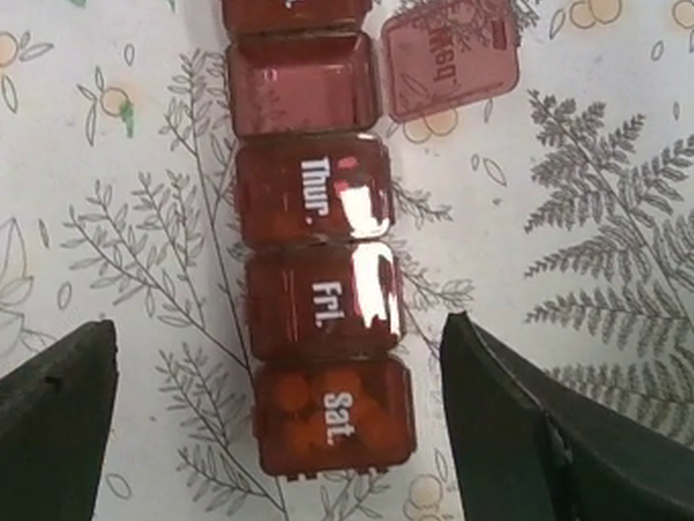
> What is the Euclidean distance between point (401,253) and point (656,208), in mm?
74
> From the camera, how far is point (385,275), in mm?
204
> the camera and point (206,346) less than 400 millimetres apart? Yes or no?
yes
> How far off is point (235,145) from whoever took this picture, in mm?
226
